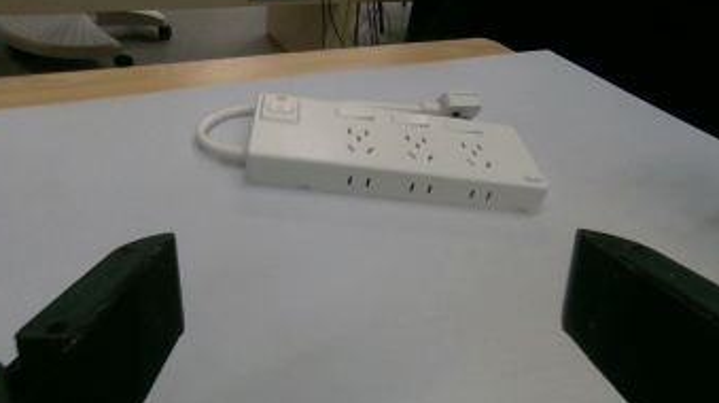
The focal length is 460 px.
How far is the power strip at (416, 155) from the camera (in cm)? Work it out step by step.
True size ≈ 21.0 cm
Endpoints: (252, 137), (538, 169)
Apparent size = √((538 - 252)² + (169 - 137)²) = 288 px
Depth = focal length · true size / apparent size = 460 · 21.0 / 288 = 33.5 cm
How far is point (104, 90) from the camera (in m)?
0.422
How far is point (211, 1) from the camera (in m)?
1.393
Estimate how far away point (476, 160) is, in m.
0.335
